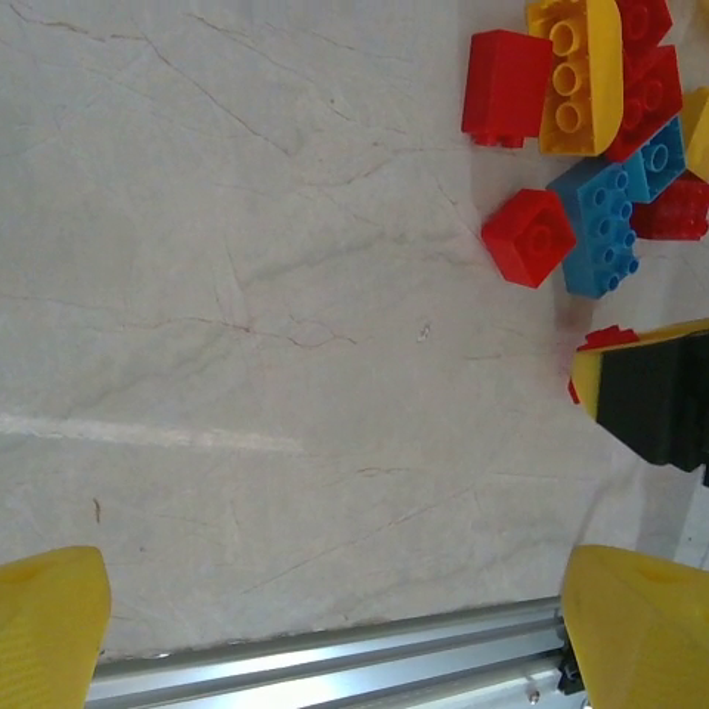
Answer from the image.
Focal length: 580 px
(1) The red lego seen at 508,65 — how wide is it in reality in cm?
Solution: 3.3
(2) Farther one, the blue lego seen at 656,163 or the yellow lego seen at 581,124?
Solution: blue lego
